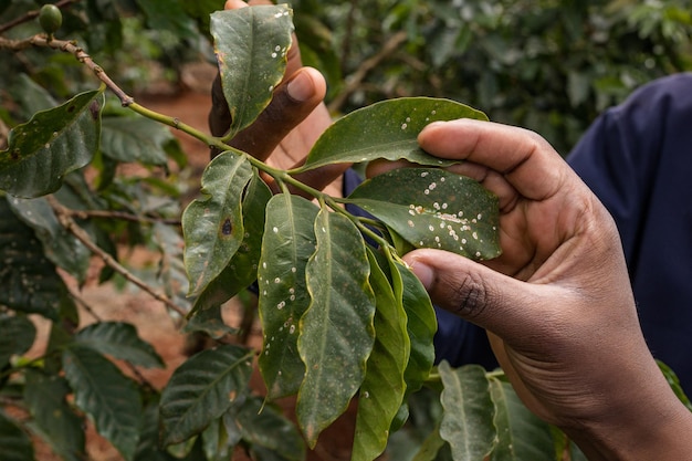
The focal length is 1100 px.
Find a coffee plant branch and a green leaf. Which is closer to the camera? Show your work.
Coffee plant branch: at (107, 257), depth ≈ 69.7 cm
Green leaf: at (334, 323), depth ≈ 50.4 cm
Comparison: 50.4 < 69.7
Answer: green leaf
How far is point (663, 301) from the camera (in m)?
0.85
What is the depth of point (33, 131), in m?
0.55
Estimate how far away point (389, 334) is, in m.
0.52
